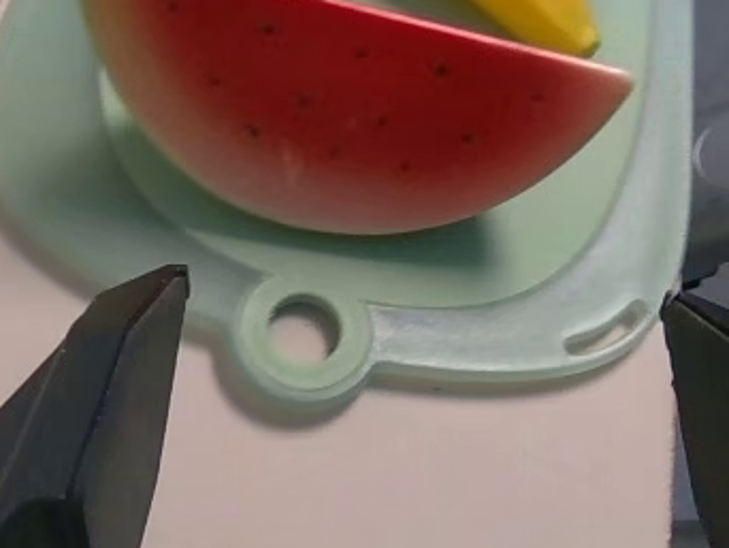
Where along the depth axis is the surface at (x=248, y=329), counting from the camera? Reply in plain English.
The photo places the surface at (x=248, y=329) at a depth of 21.5 centimetres.
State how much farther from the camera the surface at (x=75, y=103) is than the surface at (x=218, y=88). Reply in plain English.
The depth offset of the surface at (x=75, y=103) relative to the surface at (x=218, y=88) is 4.4 centimetres.
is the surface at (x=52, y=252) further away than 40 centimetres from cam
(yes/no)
No
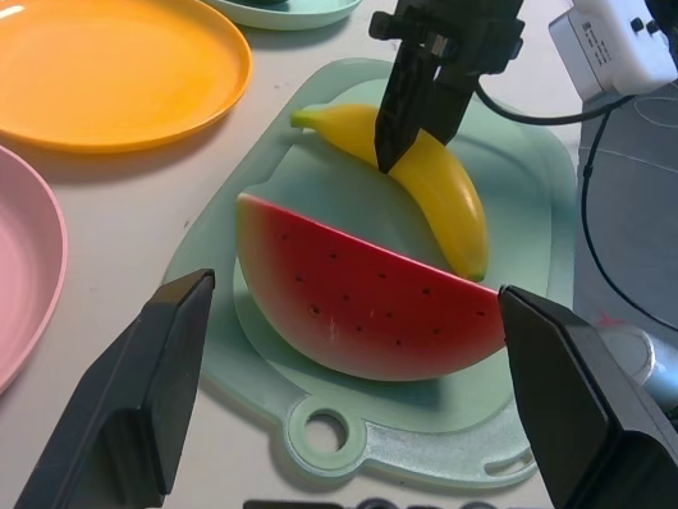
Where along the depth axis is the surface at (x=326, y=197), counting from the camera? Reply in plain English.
The photo places the surface at (x=326, y=197) at a depth of 31.4 centimetres.
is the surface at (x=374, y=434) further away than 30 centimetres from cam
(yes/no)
No
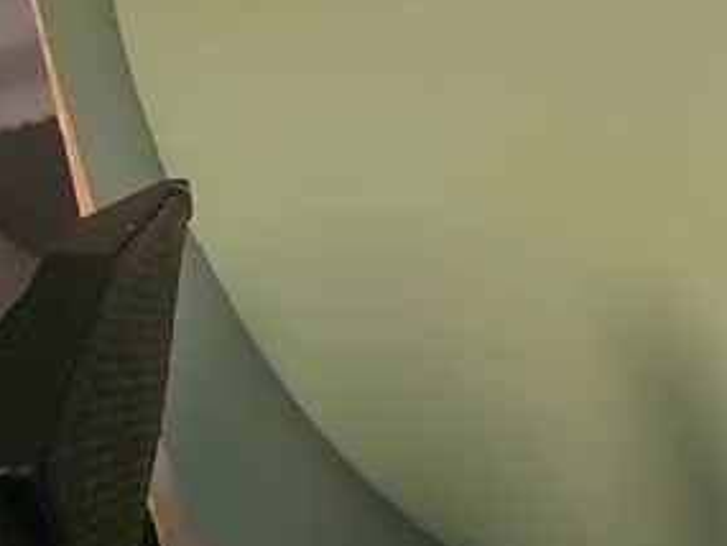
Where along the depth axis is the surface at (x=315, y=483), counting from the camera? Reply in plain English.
The photo places the surface at (x=315, y=483) at a depth of 19.2 centimetres.
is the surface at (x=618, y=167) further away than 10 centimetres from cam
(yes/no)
Yes
